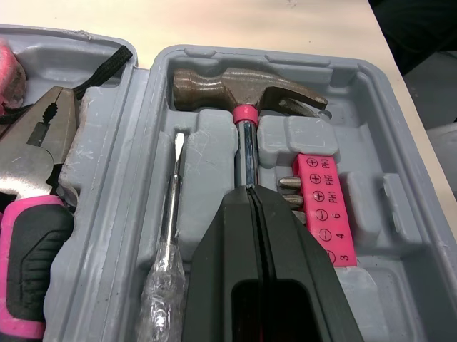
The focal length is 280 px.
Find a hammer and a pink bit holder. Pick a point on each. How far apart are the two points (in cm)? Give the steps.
Hammer: pixel (235, 89), depth ≈ 12.6 cm
Pink bit holder: pixel (323, 207), depth ≈ 9.8 cm
Gap across the image ≈ 5.8 cm
Depth gap = 12.6 − 9.8 = 2.8 cm
Total distance = √(gap across the image² + depth gap²) = √(5.8² + 2.8²) = 6.4 cm
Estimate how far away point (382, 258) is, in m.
0.099
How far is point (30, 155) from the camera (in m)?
0.101
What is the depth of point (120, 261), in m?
0.086
